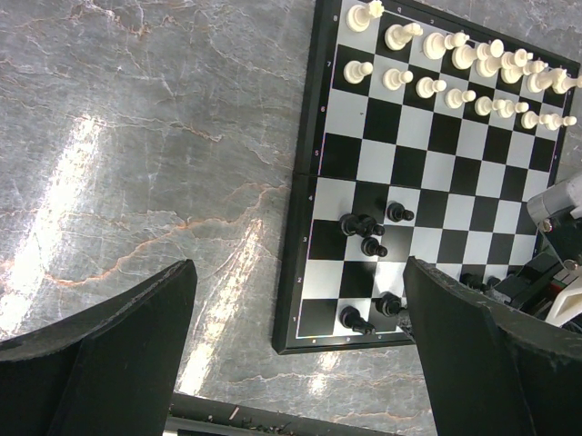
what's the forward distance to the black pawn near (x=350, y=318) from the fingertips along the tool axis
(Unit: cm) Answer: roughly 6.1 centimeters
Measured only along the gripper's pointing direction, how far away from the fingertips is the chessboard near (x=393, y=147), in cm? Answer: roughly 16.3 centimeters
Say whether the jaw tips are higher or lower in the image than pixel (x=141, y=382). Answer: higher
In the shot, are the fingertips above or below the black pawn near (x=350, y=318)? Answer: above
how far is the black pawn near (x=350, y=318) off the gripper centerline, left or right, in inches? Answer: right by 1.6 inches
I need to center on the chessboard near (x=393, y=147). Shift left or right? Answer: right
